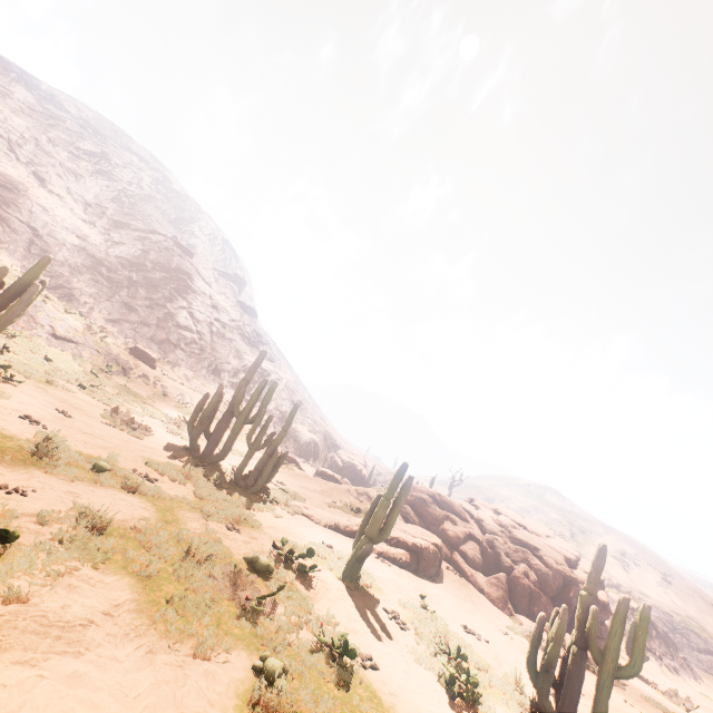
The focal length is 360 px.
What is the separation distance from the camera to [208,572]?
20.1 ft

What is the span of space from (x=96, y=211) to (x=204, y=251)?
20.8 meters

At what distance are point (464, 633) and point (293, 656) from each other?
7.62m

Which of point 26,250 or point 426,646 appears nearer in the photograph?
point 426,646

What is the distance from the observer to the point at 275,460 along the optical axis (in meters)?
14.0

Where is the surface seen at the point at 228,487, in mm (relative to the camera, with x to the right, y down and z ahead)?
(-4705, 4828, 13148)

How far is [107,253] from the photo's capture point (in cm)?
4656

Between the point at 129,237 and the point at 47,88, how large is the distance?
1672 inches

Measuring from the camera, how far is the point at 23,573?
409 cm

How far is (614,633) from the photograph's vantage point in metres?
7.55

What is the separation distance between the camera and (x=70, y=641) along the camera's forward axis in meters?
3.64

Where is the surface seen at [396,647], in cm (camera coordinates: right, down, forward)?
(82, 602, 737)

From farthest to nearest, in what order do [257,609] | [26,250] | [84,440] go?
[26,250]
[84,440]
[257,609]

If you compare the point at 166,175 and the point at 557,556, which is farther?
the point at 166,175

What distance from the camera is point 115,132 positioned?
250 feet

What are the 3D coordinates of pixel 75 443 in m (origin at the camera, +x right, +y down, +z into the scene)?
(-6.52, 2.03, 8.27)

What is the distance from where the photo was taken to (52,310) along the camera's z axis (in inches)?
874

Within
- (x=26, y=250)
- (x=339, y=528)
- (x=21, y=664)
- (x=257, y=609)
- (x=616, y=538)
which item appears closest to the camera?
(x=21, y=664)

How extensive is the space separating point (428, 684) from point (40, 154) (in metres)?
75.8

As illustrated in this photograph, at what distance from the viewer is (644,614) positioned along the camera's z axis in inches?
293

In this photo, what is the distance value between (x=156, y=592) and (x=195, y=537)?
130 cm

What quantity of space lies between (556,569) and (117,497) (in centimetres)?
1955
